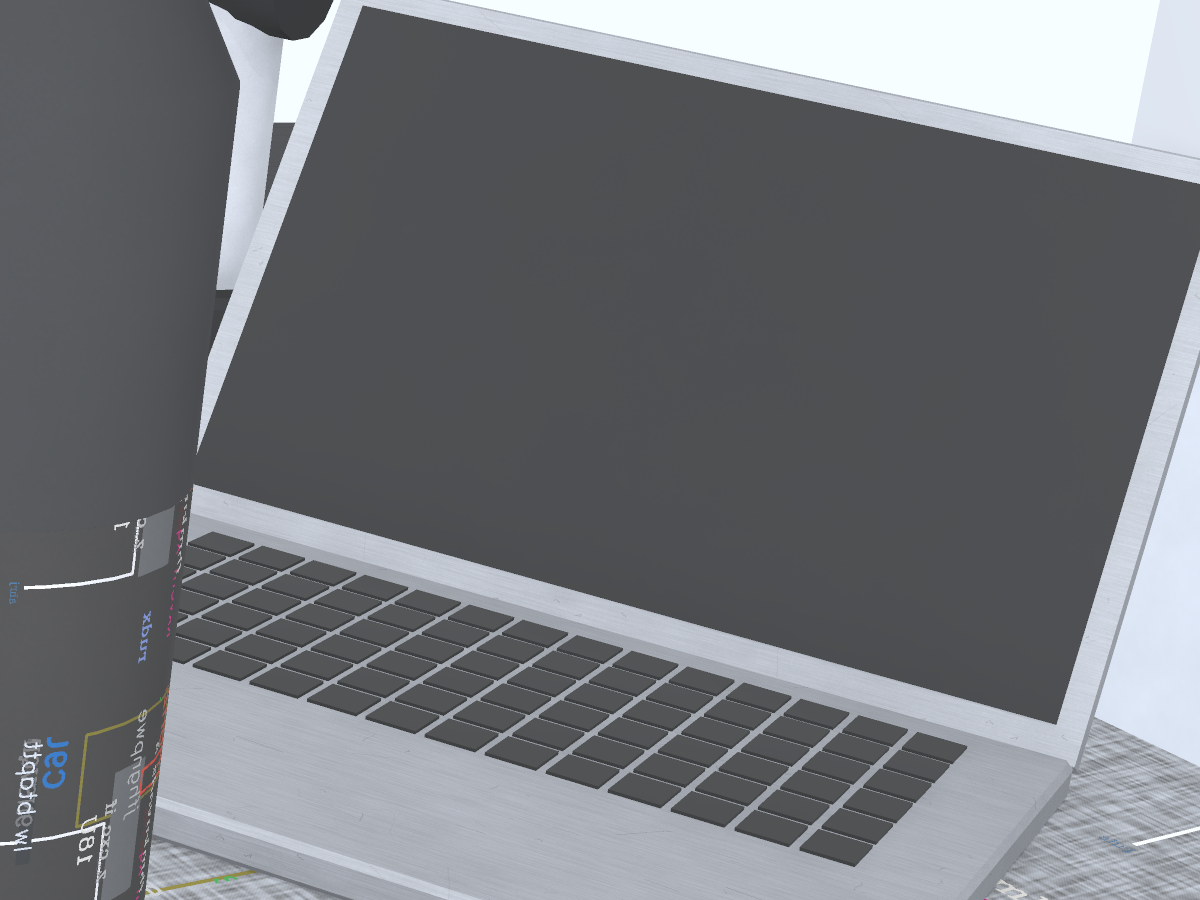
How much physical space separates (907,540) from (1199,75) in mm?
2011

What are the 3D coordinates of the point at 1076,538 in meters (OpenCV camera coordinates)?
(0.148, 0.027, 0.939)

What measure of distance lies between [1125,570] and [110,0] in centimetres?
48.9

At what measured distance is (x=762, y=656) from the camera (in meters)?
0.955

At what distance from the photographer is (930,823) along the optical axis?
0.854m

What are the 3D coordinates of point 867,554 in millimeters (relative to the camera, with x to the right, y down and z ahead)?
(84, 33, 955)

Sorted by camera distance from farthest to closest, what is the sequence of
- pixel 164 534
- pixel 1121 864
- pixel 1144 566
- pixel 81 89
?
pixel 1144 566
pixel 1121 864
pixel 164 534
pixel 81 89

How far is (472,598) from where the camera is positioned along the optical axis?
0.981 meters

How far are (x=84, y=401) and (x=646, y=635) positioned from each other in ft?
1.470

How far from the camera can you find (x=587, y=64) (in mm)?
1032

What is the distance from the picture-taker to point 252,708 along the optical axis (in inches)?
33.90

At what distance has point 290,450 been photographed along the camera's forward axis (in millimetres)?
1019

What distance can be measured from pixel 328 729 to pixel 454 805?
56mm

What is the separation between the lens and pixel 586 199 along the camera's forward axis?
1017mm

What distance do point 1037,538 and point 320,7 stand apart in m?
0.427

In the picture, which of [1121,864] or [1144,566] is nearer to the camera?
[1121,864]

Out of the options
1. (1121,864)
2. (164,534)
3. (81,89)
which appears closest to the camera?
(81,89)

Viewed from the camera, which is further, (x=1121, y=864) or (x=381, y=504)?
(x=381, y=504)

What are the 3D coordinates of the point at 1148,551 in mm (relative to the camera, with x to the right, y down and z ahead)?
(520, 96, 2867)

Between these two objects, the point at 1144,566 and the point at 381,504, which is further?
the point at 1144,566

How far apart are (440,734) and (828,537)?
163 mm

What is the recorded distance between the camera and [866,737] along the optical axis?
2.988ft

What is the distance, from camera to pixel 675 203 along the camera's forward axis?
3.307ft
